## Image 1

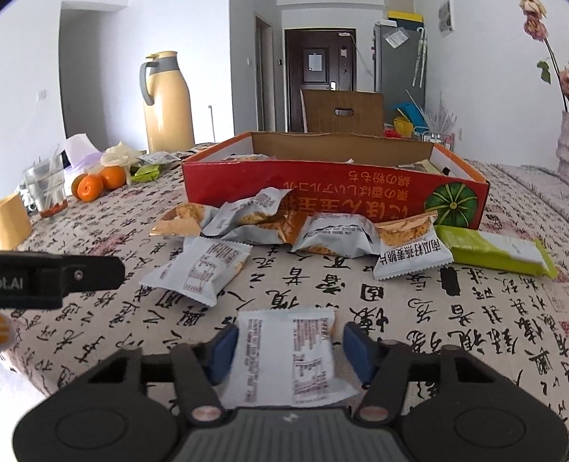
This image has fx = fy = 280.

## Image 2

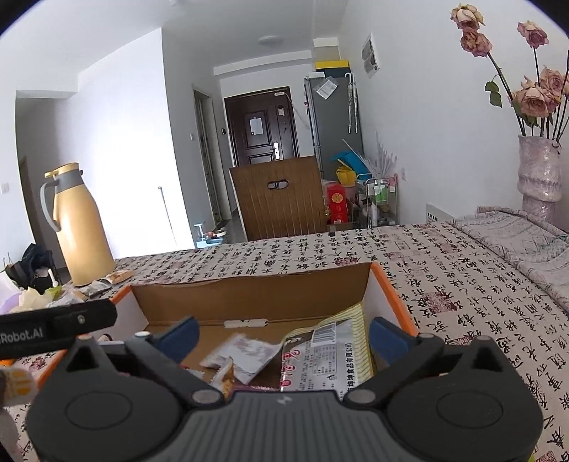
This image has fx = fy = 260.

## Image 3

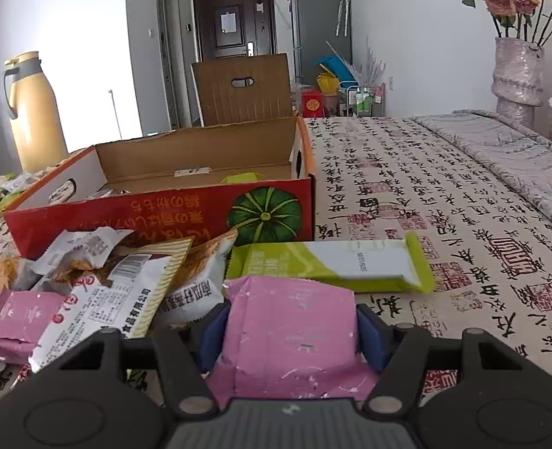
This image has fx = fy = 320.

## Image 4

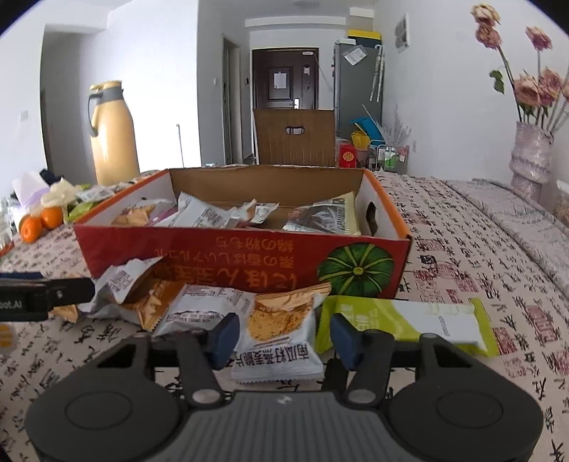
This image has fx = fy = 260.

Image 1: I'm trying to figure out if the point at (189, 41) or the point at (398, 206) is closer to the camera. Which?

The point at (398, 206).

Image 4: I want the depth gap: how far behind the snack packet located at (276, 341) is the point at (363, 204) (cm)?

Approximately 18.7 cm.

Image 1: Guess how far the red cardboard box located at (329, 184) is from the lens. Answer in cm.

Approximately 26.9 cm.

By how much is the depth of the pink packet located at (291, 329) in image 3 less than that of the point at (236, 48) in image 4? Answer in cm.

296.4 cm.

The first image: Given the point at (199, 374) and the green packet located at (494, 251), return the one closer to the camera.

The point at (199, 374).

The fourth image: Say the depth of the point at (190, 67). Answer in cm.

Approximately 211.5 cm.

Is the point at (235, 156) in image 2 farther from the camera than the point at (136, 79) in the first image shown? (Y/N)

Y.

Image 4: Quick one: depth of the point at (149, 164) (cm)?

Approximately 269.3 cm.

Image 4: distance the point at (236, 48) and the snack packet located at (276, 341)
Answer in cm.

Approximately 443.5 cm.

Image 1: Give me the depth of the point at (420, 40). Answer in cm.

Approximately 229.4 cm.

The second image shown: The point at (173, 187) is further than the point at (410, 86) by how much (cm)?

Approximately 134.2 cm.

